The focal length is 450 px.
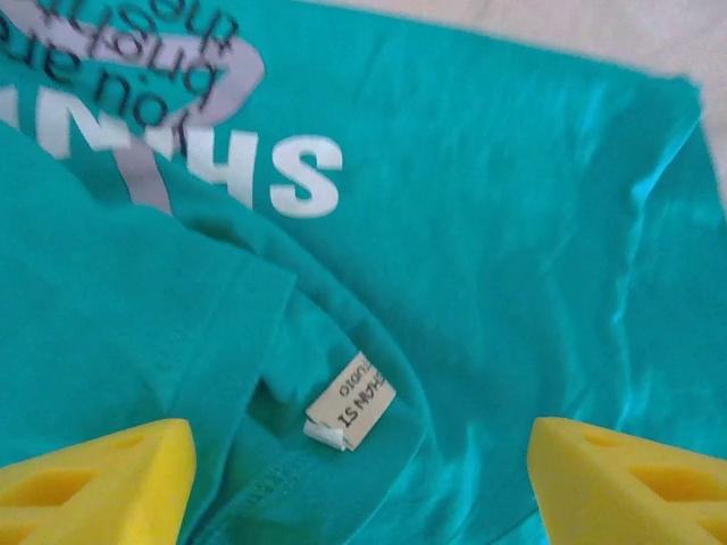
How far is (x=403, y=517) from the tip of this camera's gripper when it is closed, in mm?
70

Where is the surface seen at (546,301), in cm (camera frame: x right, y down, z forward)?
(7.5, 1.1, 17.5)

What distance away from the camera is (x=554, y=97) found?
0.186 m

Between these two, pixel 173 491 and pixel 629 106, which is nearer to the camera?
pixel 173 491

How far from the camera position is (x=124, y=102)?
6.52 inches

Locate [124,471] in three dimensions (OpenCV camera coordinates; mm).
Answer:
(-37, 31, 69)

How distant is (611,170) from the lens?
0.182m

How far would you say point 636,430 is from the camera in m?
0.162

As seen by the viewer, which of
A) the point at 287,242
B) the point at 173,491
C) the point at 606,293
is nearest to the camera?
the point at 173,491

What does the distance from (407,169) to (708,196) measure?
125mm

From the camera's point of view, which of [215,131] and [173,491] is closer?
[173,491]

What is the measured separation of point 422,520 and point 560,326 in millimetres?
88

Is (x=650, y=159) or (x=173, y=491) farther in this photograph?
(x=650, y=159)

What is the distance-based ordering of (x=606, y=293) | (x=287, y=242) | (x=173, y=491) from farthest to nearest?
(x=606, y=293) → (x=287, y=242) → (x=173, y=491)

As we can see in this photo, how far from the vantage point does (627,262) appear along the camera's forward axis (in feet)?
0.582

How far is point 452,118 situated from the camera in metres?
0.184

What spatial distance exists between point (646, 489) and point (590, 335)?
0.395 ft

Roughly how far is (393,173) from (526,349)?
0.087 meters

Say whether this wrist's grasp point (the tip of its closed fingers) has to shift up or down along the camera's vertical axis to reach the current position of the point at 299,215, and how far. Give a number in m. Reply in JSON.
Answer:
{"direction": "up", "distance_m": 0.057}

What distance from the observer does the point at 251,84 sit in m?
0.177

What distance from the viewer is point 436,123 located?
0.184 m

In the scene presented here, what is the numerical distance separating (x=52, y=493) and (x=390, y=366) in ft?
0.327

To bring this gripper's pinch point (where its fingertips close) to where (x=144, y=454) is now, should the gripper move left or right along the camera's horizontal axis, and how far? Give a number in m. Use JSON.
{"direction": "left", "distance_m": 0.037}

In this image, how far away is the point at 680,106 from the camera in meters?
0.186

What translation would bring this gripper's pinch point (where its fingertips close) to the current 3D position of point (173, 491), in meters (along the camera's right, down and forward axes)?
(-0.036, 0.007, -0.008)

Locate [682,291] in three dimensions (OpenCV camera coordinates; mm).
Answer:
(130, 7, 176)

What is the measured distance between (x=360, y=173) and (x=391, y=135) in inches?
0.82
